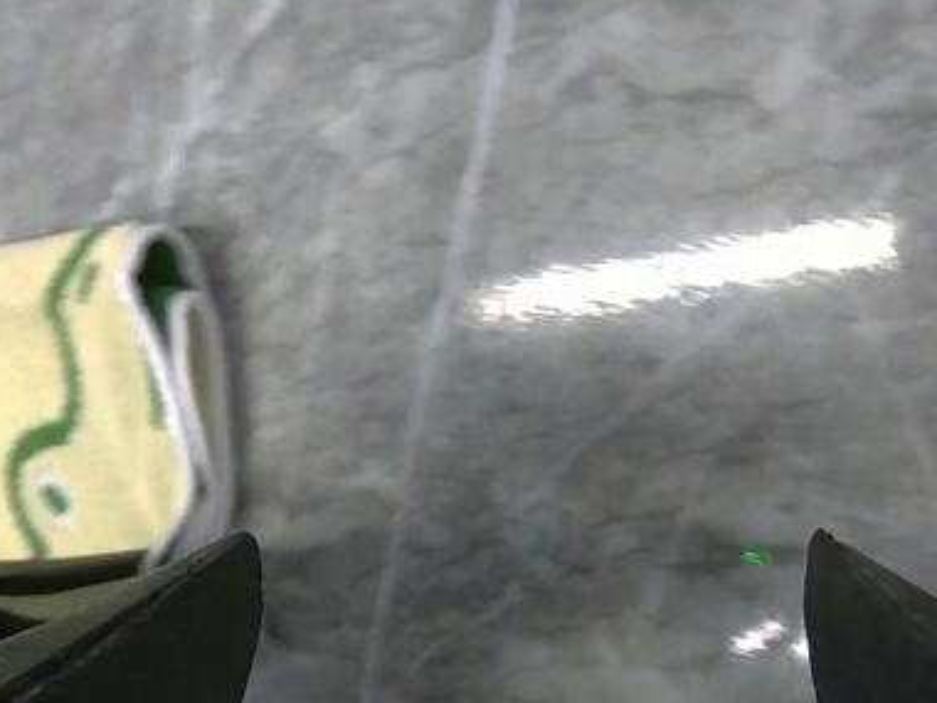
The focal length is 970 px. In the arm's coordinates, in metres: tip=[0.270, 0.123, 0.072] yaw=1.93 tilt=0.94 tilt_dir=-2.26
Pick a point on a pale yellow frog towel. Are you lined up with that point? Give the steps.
Pale yellow frog towel: pixel (53, 366)
Spot straight below the gripper: (708, 508)
Gap right in the picture ≈ -0.208 m
Gap up in the picture ≈ 0.028 m
Picture right, in the arm's axes = (cos(yaw), sin(yaw)) = (cos(1.93), sin(1.93)) = (-0.352, 0.936)
Picture up, in the arm's axes = (-sin(yaw), cos(yaw)) = (-0.936, -0.352)
Move = gap right × picture right + gap up × picture up = -0.208 × (-0.352, 0.936) + 0.028 × (-0.936, -0.352) = (0.047, -0.205) m
New position = tip + move = (0.270, 0.123) + (0.047, -0.205) = (0.317, -0.082) m
Length of the move = √(0.047² + (-0.205)²) = 0.210 m
Lined up (within 0.02 m)? 0.210 ≥ 0.02, so no
